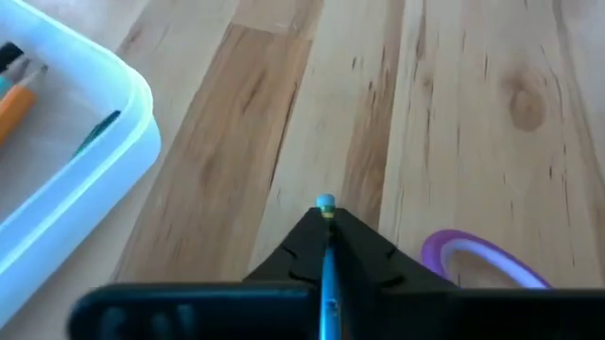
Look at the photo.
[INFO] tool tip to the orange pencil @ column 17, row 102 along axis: 0.5 centimeters
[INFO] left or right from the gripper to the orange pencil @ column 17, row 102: Left
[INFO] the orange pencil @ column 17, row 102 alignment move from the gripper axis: Left by 10.5 centimeters, up by 4.3 centimeters
